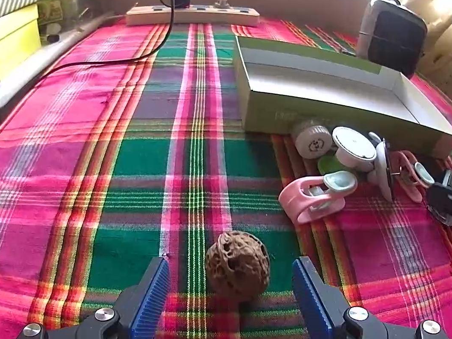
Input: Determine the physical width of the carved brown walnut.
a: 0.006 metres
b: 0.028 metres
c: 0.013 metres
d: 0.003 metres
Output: b: 0.028 metres
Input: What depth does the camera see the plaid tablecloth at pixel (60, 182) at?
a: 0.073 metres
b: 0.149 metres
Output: b: 0.149 metres
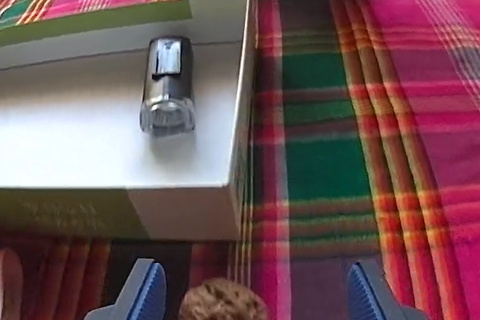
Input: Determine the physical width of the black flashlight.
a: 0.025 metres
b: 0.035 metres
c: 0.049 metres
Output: a: 0.025 metres
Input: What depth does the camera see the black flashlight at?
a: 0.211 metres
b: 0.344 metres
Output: a: 0.211 metres
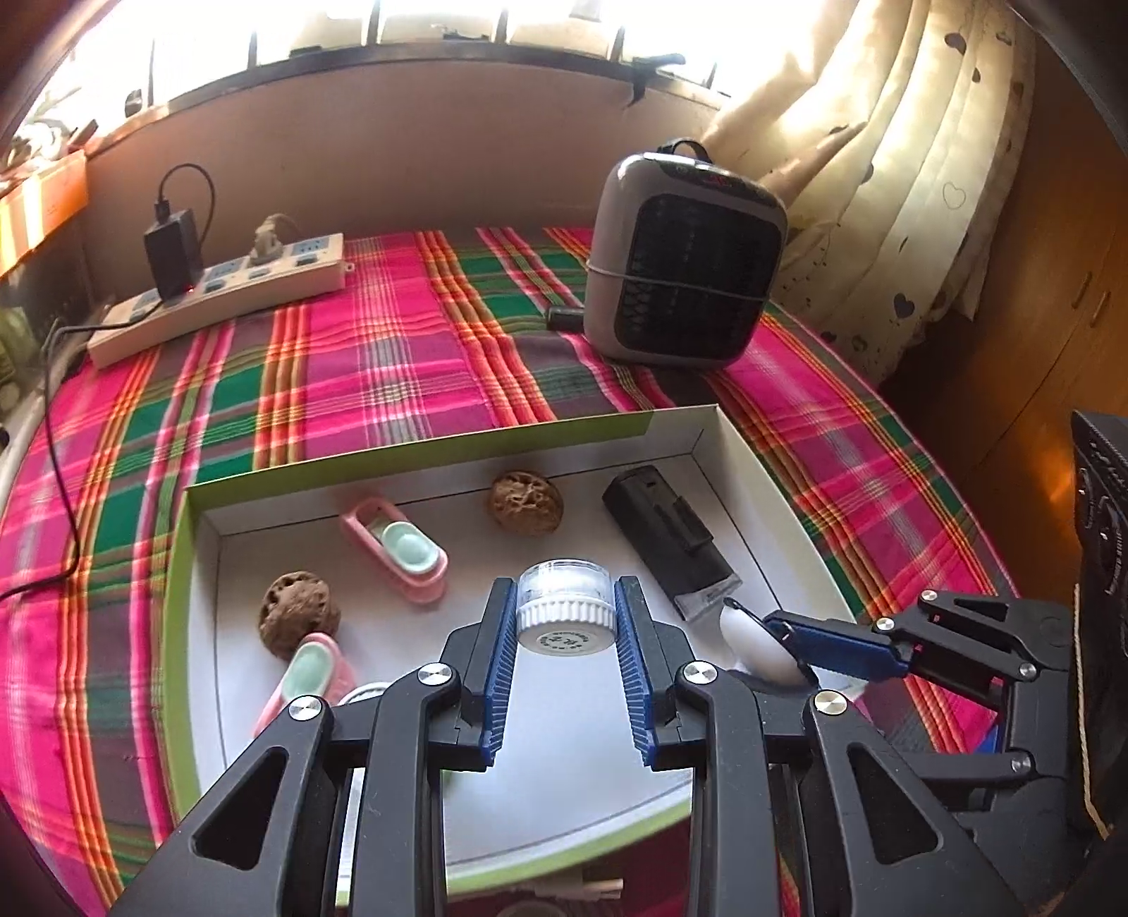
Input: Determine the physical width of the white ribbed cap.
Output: 0.025 metres
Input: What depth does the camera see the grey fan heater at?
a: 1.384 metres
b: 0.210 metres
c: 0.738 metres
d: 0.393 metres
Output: b: 0.210 metres
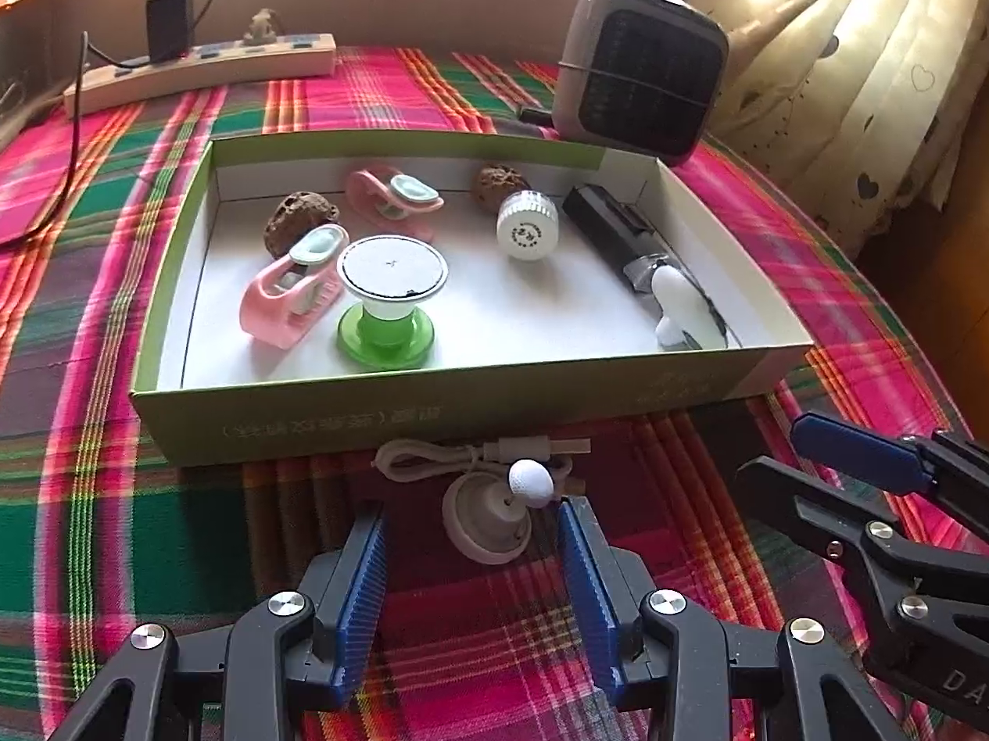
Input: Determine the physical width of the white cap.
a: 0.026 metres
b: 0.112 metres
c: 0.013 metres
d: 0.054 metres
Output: a: 0.026 metres
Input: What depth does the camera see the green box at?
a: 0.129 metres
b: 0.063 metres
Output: a: 0.129 metres
